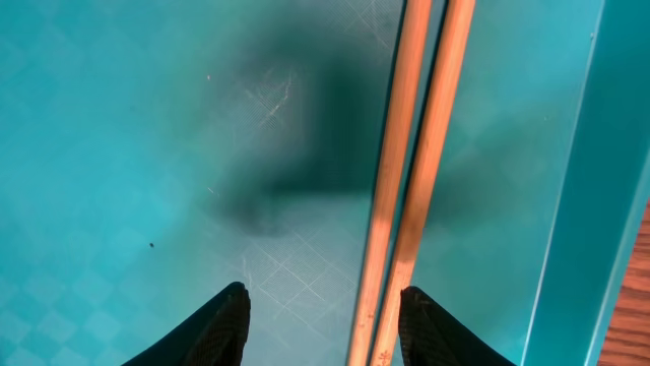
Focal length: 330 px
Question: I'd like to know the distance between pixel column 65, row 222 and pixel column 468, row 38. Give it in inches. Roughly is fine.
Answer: 6 inches.

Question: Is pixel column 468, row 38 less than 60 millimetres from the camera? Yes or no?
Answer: No.

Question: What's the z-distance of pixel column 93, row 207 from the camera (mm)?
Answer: 114 millimetres.

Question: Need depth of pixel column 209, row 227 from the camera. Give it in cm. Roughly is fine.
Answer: 12 centimetres.

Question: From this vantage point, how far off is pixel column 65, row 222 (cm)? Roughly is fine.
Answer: 12 centimetres.

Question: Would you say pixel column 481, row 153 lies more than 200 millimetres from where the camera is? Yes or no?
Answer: No.

